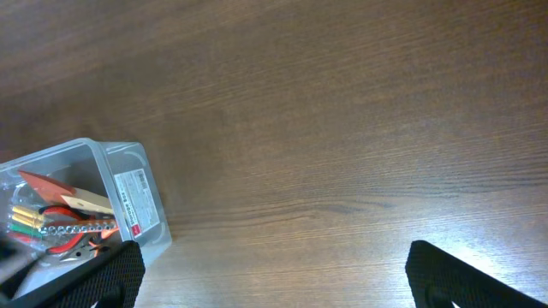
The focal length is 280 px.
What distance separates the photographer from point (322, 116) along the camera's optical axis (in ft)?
1.16

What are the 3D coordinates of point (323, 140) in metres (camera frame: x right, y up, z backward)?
(0.066, 0.016, -0.356)

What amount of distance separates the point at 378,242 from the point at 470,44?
0.843ft

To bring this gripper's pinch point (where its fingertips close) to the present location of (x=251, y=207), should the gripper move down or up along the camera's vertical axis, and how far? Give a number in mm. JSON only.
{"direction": "down", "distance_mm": 41}

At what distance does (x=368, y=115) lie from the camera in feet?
1.12

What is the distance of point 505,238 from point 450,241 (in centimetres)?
5.8

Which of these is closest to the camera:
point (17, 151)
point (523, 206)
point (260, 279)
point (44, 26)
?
point (523, 206)

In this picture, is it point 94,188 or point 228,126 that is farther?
point 94,188

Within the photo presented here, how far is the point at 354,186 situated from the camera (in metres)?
0.35

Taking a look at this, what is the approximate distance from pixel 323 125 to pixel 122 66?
0.30 m

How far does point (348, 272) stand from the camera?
366 millimetres

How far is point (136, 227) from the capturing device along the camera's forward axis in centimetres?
34.1

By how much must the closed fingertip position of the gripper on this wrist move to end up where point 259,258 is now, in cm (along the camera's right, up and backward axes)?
(-1.6, -11.5, -29.7)

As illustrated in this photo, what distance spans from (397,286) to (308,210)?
0.15 m

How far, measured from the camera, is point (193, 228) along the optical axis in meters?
0.41

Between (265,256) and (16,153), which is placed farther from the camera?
(16,153)

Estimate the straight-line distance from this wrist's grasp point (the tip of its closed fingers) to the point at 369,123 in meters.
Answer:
0.28

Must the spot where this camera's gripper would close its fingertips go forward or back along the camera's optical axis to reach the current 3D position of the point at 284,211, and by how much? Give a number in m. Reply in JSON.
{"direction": "forward", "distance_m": 0.282}

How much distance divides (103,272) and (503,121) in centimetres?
39.3

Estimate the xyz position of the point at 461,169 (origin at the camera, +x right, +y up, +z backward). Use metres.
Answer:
(0.224, -0.020, -0.324)

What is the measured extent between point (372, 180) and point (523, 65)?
0.20 m

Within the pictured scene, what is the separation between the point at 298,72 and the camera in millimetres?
353

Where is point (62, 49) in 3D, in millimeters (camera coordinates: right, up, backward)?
(-325, 161, -426)

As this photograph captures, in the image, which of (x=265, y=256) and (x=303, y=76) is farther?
(x=265, y=256)

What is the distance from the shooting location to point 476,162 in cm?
32.0

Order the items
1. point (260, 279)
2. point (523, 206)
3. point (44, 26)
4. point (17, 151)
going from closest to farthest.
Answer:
point (523, 206) → point (260, 279) → point (44, 26) → point (17, 151)

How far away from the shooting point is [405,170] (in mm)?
338
